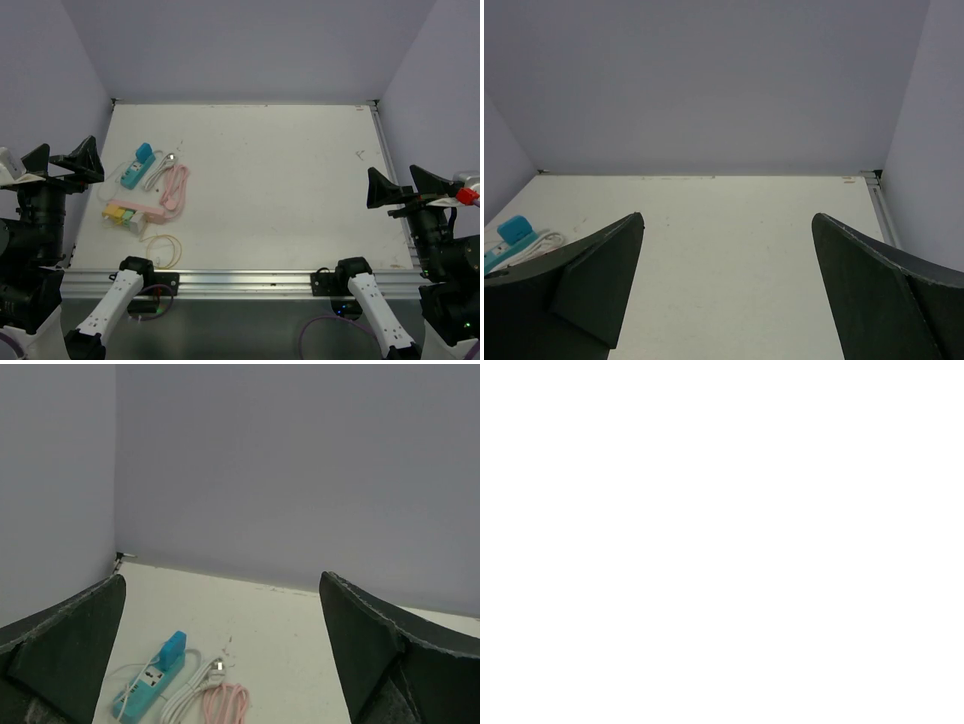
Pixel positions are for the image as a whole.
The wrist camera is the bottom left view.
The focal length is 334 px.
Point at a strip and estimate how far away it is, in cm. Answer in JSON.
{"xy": [143, 692], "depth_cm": 58.4}
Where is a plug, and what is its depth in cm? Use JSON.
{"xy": [170, 648], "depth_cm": 60.7}
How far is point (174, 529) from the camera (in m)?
0.89
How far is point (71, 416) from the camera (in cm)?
55.1
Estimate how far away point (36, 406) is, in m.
0.45
